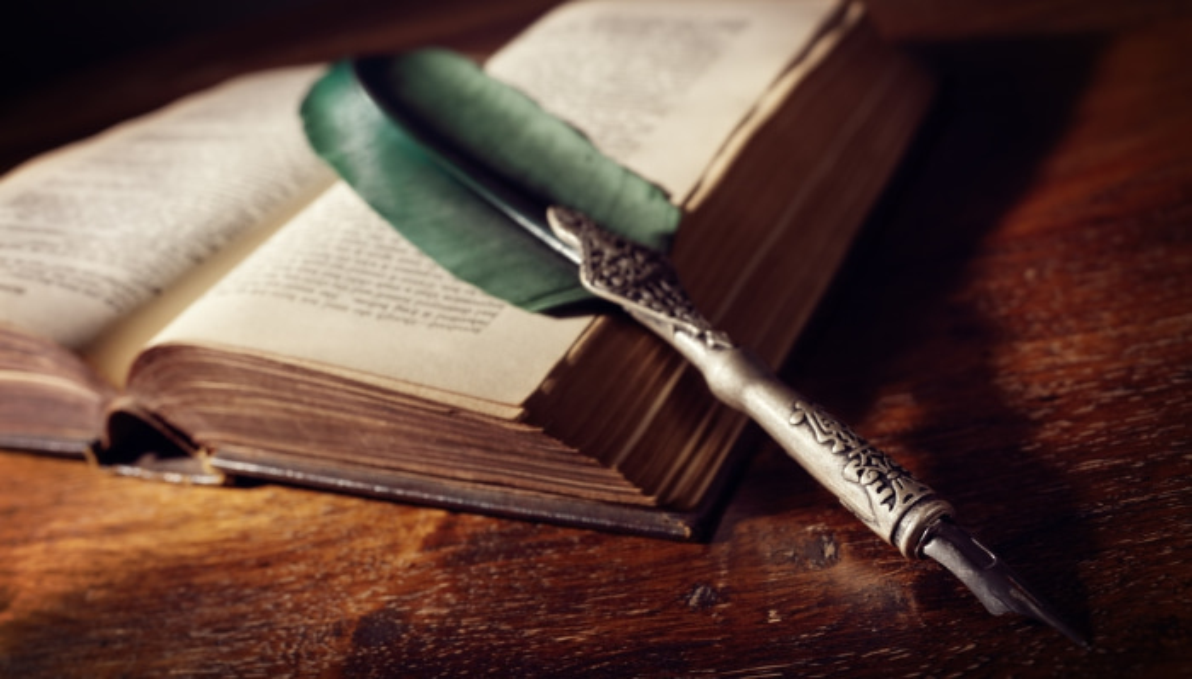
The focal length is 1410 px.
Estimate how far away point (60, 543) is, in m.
0.309
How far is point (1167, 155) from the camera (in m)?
0.322
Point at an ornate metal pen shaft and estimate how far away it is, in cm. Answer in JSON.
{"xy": [797, 417], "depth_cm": 24.9}
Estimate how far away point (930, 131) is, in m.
0.365
